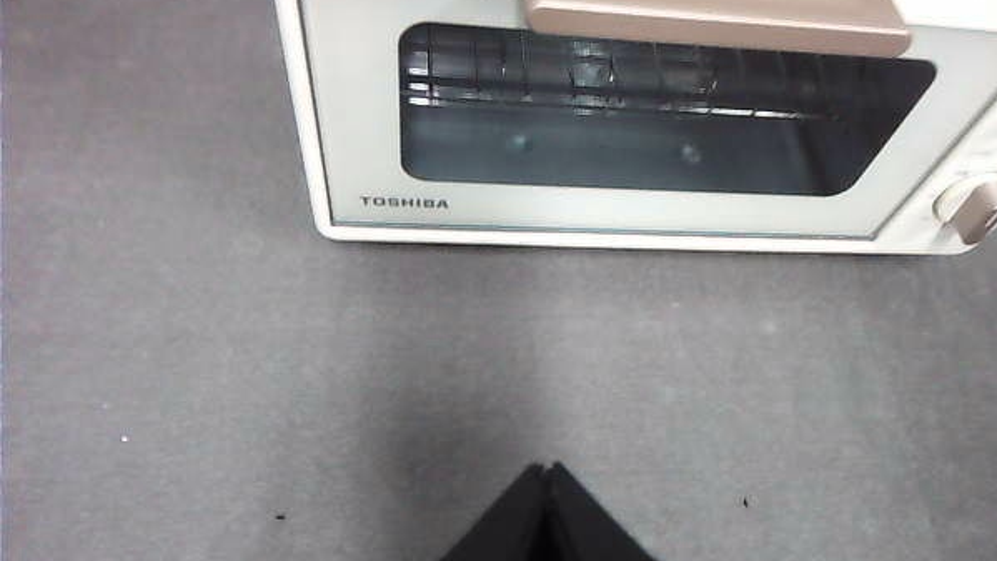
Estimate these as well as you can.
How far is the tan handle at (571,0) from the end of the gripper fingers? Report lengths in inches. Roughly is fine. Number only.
7
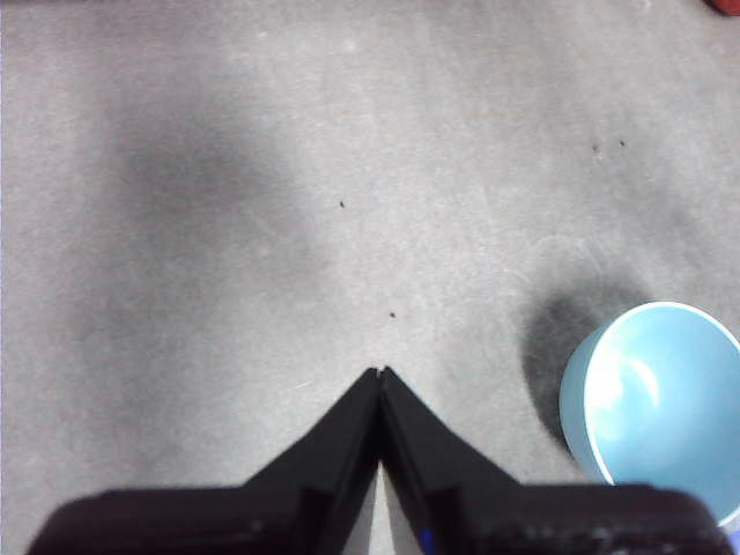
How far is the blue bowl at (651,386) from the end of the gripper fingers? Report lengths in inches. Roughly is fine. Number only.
11
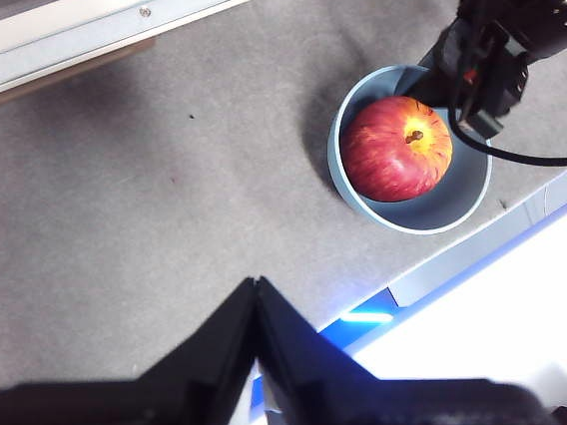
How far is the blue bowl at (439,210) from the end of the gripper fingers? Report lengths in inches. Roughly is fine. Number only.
9
